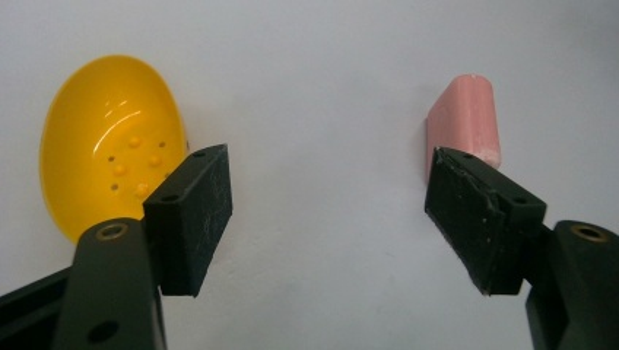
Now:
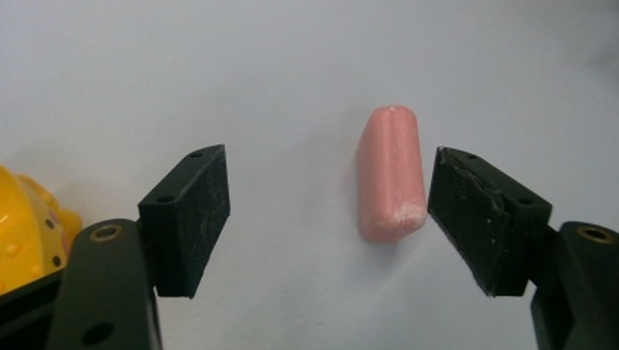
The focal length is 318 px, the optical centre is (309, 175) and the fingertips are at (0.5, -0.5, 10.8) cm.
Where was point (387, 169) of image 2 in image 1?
[468, 120]
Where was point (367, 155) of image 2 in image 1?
[445, 112]
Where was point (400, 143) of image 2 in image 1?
[480, 102]
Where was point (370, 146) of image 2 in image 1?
[449, 105]
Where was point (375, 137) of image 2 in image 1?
[456, 97]
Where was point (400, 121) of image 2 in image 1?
[480, 87]
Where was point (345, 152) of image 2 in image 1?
[415, 119]
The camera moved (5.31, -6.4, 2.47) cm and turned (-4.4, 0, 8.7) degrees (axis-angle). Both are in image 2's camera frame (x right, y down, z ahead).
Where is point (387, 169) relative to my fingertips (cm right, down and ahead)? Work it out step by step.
Match in image 1: (468, 120)
Lens distortion: small
Corrected for the turn = (468, 120) rotated by (4.4, 0, -8.7) degrees = (459, 70)
Shift in y = 70 - 169 = -99 px
Pixels from centre = 70 - 175 = -105 px
Depth = (focal length * move down - pixels from centre * move ahead) / shift = (318 * (-6.4) - (-105) * 2.47) / (-99) = (-2035.2 - (-259.35)) / (-99) = -1775.85 / (-99) = 17.9 cm
Right of the camera = (x - centre x) * depth / focal length = (387 - 309) * 17.9 / 318 = 4.4 cm
Down from the camera = (y - centre y) * depth / focal length = (169 - 175) * 17.9 / 318 = -0.3 cm
From the fingertips = (right, down, depth) - fingertips = (4.4, -0.3, 17.9) - (0.5, -0.5, 10.8) = (3.9, 0.2, 7.1) cm
Would the fingertips close on that exact spot? no
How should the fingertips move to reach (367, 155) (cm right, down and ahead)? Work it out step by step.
Match in image 1: (445, 112)
Lens distortion: small
Corrected for the turn = (445, 112) rotated by (4.4, 0, -8.7) degrees = (435, 66)
Shift in y = 66 - 155 = -89 px
Pixels from centre = 66 - 175 = -109 px
Depth = (focal length * move down - pixels from centre * move ahead) / shift = (318 * (-6.4) - (-109) * 2.47) / (-89) = (-2035.2 - (-269.23)) / (-89) = -1765.97 / (-89) = 19.8 cm
Right of the camera = (x - centre x) * depth / focal length = (367 - 309) * 19.8 / 318 = 3.6 cm
Down from the camera = (y - centre y) * depth / focal length = (155 - 175) * 19.8 / 318 = -1.2 cm
From the fingertips = (right, down, depth) - fingertips = (3.6, -1.2, 19.8) - (0.5, -0.5, 10.8) = (3.1, -0.7, 9.0) cm
Would the fingertips close on that exact spot? no
